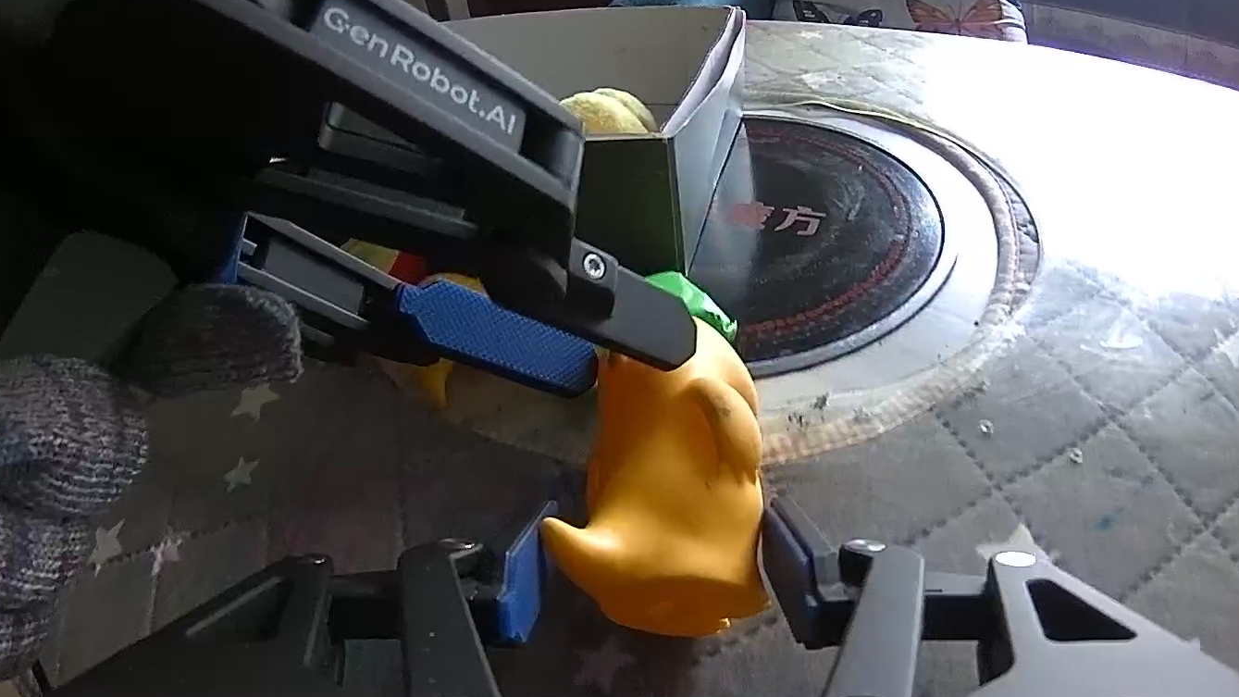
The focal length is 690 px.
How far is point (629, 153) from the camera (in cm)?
24.7
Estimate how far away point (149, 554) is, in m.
0.20
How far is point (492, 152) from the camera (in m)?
0.09
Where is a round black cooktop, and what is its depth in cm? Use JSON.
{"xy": [822, 240], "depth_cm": 30.1}
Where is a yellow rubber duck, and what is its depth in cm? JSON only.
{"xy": [662, 553], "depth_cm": 12.6}
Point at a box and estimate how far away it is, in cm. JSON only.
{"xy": [647, 193], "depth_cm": 25.7}
